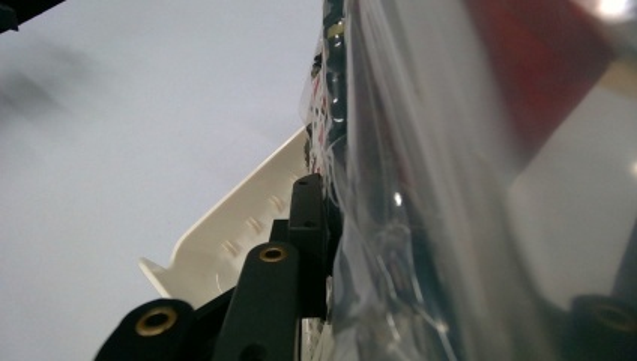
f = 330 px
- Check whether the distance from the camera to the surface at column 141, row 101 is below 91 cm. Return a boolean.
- true
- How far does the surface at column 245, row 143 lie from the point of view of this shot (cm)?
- about 32.0 cm
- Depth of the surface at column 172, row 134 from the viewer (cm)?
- about 33.6 cm
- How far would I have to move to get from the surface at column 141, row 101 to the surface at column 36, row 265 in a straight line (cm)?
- about 19.1 cm
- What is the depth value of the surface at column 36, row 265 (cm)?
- about 27.2 cm
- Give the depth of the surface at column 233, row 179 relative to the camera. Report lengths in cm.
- about 29.6 cm
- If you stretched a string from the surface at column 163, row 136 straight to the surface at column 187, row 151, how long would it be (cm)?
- about 3.7 cm
